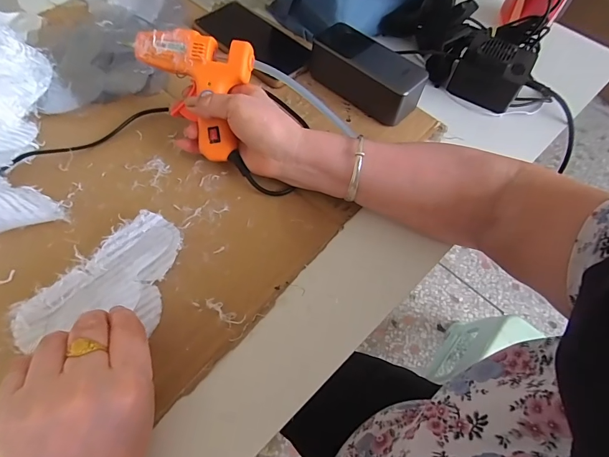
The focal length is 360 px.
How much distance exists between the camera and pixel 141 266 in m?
0.310

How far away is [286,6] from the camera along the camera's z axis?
0.504 m

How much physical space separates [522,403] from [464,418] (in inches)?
1.50

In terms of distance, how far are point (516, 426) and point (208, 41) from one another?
0.389 meters

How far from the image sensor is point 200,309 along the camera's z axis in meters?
0.298

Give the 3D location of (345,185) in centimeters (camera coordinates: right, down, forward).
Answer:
(3.8, -4.0, 33.4)

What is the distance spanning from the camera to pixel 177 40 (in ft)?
1.121

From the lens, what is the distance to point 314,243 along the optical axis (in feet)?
1.110

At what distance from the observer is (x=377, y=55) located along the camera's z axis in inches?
15.92

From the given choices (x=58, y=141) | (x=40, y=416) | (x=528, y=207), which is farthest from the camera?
(x=58, y=141)

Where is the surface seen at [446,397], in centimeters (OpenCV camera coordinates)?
(10.1, 12.0, 25.8)

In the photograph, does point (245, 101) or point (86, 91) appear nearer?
point (245, 101)

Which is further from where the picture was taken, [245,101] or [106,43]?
[106,43]

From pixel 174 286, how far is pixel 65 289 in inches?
3.28

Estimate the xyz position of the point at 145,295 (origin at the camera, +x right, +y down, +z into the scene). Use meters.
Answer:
(-0.130, 0.055, 0.296)

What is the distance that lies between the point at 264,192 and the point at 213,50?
0.143m

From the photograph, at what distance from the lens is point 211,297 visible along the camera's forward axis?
304 mm

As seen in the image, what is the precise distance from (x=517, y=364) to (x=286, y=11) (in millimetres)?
504

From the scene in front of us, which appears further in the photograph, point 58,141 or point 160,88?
point 160,88

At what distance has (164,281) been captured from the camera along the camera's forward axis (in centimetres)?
30.8

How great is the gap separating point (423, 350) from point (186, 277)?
3.120 feet

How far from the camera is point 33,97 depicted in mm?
383

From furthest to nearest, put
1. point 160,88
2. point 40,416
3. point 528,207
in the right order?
point 160,88, point 528,207, point 40,416
